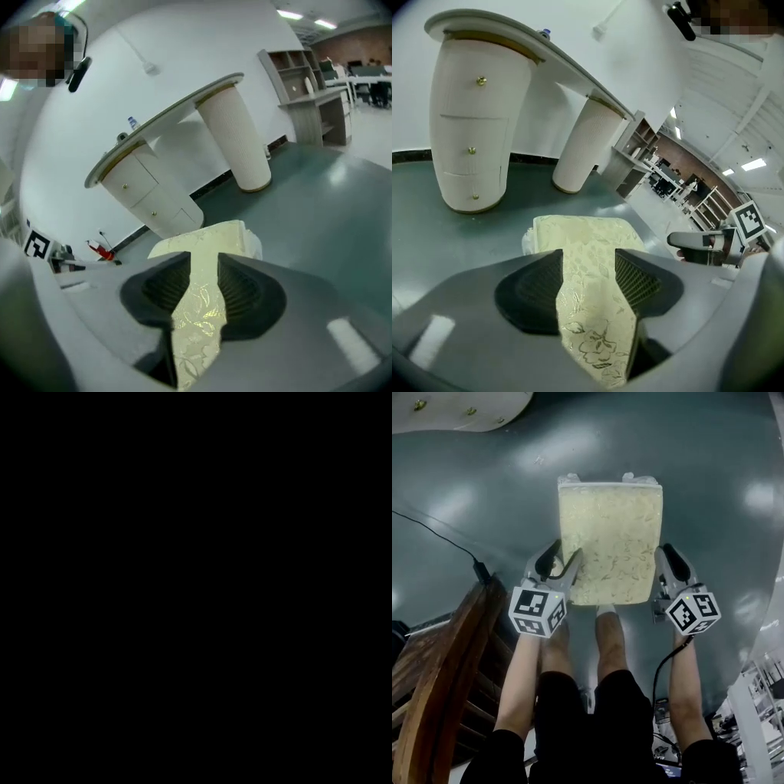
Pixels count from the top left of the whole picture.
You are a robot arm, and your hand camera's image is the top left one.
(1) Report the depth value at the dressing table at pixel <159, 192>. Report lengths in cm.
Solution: Approx. 64.6cm.
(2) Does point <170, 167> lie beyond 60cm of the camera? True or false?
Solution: True.
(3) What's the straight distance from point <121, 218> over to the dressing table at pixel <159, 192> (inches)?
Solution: Approx. 37.4in.
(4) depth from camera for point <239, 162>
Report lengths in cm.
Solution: Approx. 72.6cm.
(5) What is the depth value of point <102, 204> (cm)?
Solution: Approx. 114.5cm.
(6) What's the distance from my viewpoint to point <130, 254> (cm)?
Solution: Approx. 121.0cm.
